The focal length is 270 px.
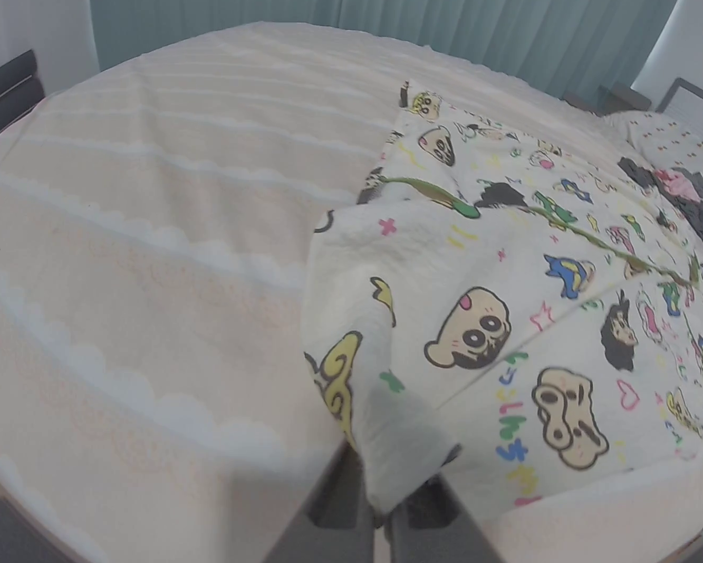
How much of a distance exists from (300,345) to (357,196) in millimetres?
116

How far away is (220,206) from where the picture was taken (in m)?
0.166

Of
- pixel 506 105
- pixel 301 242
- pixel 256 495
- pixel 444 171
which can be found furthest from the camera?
pixel 506 105

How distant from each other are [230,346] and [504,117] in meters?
0.523

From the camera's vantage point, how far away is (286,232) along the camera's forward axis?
0.515 feet

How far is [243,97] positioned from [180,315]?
0.980ft

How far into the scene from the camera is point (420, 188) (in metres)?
0.154

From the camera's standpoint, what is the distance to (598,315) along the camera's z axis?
127 millimetres

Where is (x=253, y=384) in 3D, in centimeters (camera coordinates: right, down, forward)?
(-4.0, 4.1, 10.4)

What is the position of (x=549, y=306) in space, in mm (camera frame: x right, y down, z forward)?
(107, 14, 125)

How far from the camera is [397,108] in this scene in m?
0.312

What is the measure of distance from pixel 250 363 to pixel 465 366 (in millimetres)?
89

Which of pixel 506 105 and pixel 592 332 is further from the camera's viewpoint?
pixel 506 105

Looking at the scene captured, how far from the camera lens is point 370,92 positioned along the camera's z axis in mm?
337

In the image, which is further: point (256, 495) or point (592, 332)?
point (592, 332)

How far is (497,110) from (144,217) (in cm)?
55.4

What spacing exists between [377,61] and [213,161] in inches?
19.79

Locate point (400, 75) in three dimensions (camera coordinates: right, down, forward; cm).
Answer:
(8.5, -39.0, 43.7)

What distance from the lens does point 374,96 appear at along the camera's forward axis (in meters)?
0.331

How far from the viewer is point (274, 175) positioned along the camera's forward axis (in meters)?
0.192

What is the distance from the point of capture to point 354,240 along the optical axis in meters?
0.109

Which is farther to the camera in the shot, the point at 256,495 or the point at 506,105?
the point at 506,105

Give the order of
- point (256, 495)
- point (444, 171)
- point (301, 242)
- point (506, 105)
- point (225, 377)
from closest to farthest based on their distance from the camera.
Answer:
point (256, 495)
point (225, 377)
point (301, 242)
point (444, 171)
point (506, 105)
